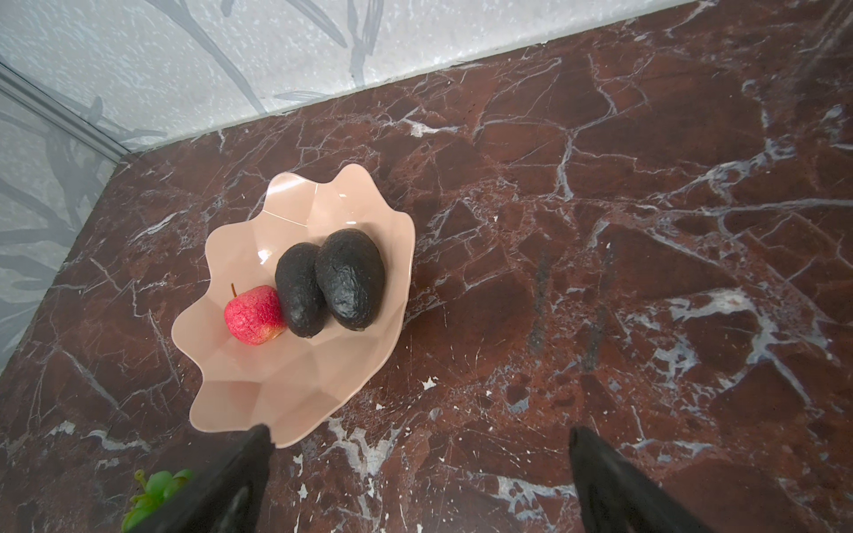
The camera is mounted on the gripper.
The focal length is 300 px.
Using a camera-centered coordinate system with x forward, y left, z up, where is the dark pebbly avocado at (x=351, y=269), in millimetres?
[259, 55, -1]

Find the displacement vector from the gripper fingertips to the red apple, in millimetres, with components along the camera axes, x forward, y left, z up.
[187, 150, 12]

